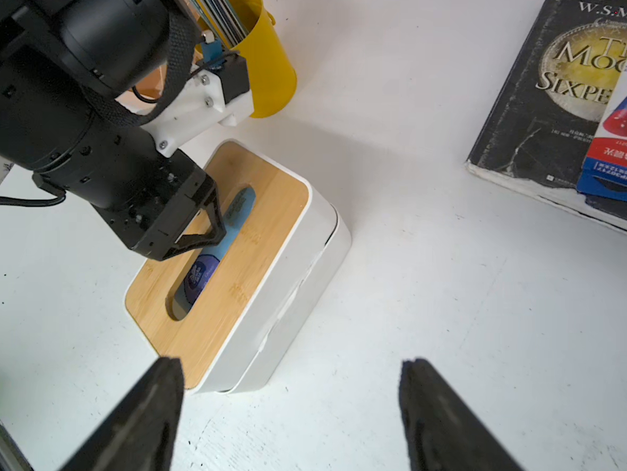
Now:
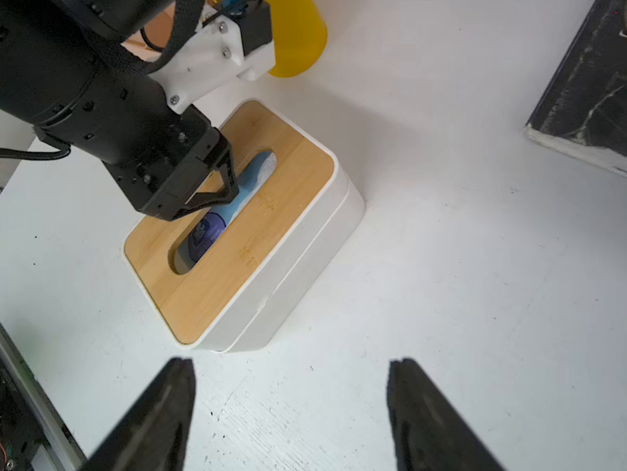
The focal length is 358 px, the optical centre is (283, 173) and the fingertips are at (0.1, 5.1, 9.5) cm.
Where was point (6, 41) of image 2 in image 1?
[13, 97]
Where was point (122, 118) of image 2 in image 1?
[116, 162]
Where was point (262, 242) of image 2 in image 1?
[250, 277]
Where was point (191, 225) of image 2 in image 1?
[186, 269]
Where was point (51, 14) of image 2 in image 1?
[54, 73]
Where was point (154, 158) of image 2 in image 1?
[145, 199]
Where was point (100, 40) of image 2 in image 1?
[97, 96]
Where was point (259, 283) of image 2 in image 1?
[250, 319]
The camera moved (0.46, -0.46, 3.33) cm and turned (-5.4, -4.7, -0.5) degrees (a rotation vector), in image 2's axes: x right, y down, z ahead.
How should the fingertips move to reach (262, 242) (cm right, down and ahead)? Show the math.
In image 1: (250, 277)
Lens distortion: small, but non-square pixels can throw off triangulation
Depth by eye: about 26.5 cm
Right of the camera: about -1.5 cm
Down from the camera: about 4.7 cm
Offset = (right, down, depth) - fingertips = (-1.5, 4.7, 26.5) - (0.1, 5.1, 9.5) = (-1.6, -0.4, 17.0) cm
If I closed now, would that point be between the fingertips? no
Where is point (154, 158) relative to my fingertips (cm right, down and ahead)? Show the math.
In image 1: (145, 199)
Lens distortion: small
Without the rotation = (145, 199) rotated by (5.4, 4.7, 0.5) degrees = (178, 164)
Parallax in x = 178 - 154 = 24 px
Pixels from centre = 178 - 283 = -105 px
Depth = (focal length * move right - pixels from centre * move ahead) / parallax = (358 * 0.46 - (-105) * 3.33) / 24 = (164.68 - (-349.65)) / 24 = 514.33 / 24 = 21.4 cm
Right of the camera = (x - centre x) * depth / focal length = (154 - 283) * 21.4 / 358 = -7.7 cm
Down from the camera = (y - centre y) * depth / focal length = (158 - 173) * 21.4 / 358 = -0.9 cm
Offset = (right, down, depth) - fingertips = (-7.7, -0.9, 21.4) - (0.1, 5.1, 9.5) = (-7.8, -6.0, 11.9) cm
If I closed now, would that point be between the fingertips? no
